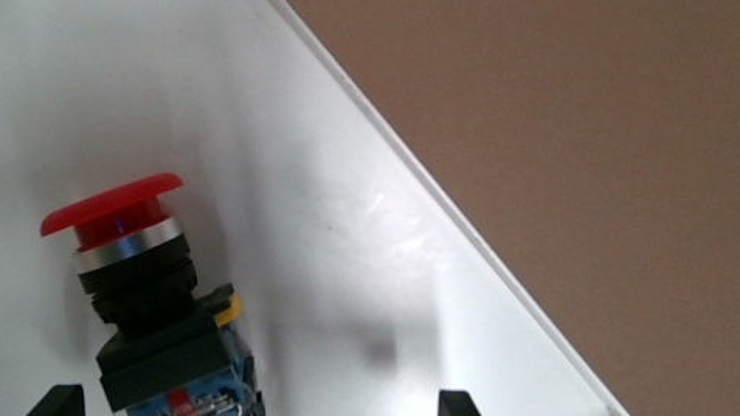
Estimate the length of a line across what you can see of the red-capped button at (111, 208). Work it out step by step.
Real size ~ 1.3 cm
Edge pixels: (105, 191), (122, 236)
Apparent size = sqrt((122 - 105)**2 + (236 - 191)**2) = 48 px
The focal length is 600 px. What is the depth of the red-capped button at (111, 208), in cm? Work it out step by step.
Distance from the camera = focal length * real size / apparent size = 600 * 1.3 / 48 = 16.2 cm
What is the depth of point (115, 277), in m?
0.15
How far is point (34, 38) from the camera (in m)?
0.18
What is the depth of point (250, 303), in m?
0.18
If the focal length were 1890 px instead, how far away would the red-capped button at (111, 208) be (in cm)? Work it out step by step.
Distance from the camera = focal length * real size / apparent size = 1890 * 1.3 / 48 = 51.2 cm
